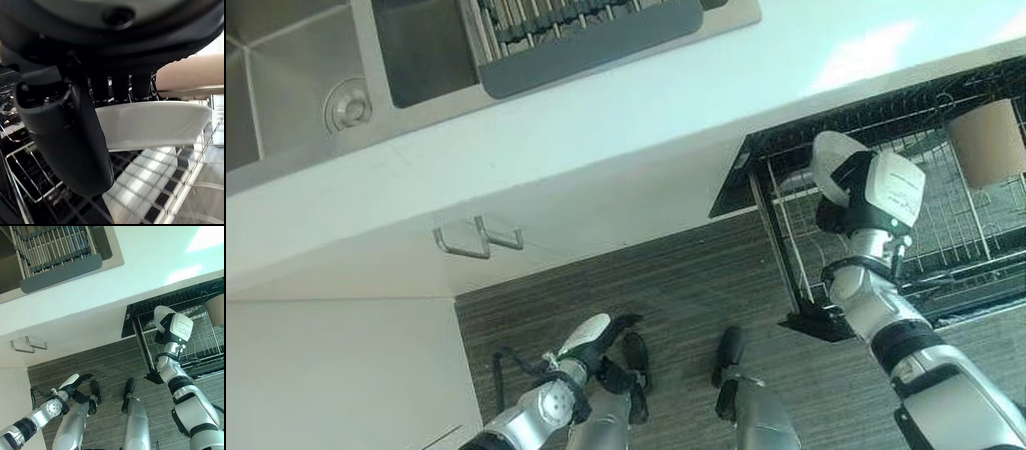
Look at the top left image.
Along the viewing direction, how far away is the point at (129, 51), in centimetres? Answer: I'd estimate 5.5 cm.
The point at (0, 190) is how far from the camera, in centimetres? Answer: Roughly 16.6 cm from the viewpoint.
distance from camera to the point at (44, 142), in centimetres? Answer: Approximately 6.2 cm.
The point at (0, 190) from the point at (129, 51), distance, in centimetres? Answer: Estimated: 22.3 cm.
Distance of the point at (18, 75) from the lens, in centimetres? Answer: I'd say 17.7 cm.
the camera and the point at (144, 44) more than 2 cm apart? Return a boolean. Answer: true
